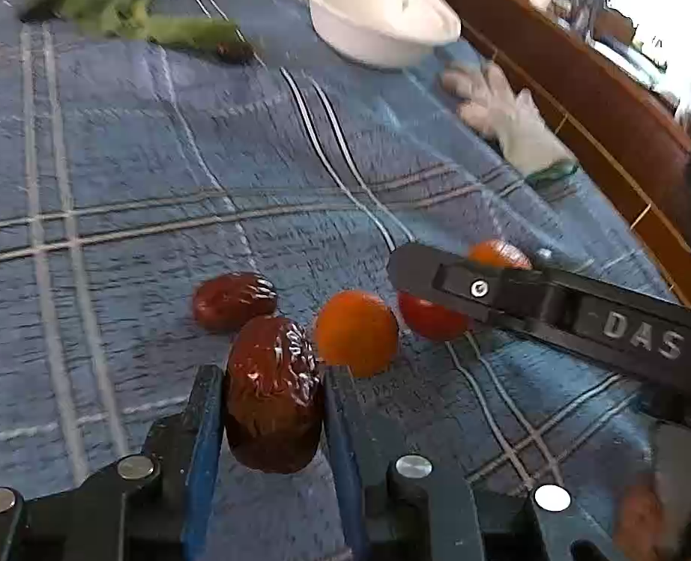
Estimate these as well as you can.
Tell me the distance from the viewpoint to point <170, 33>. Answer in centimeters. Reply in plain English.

Seen from the camera, point <170, 33> lies at a depth of 27cm.

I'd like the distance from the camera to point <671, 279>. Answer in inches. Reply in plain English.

From the lens, point <671, 279> is about 22in away.

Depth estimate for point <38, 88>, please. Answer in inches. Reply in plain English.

Measured from the camera, point <38, 88> is 8in away.

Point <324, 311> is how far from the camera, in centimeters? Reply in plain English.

The z-distance from the camera to point <324, 311> is 17cm.

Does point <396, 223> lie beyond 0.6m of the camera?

no

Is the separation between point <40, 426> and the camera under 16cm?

yes

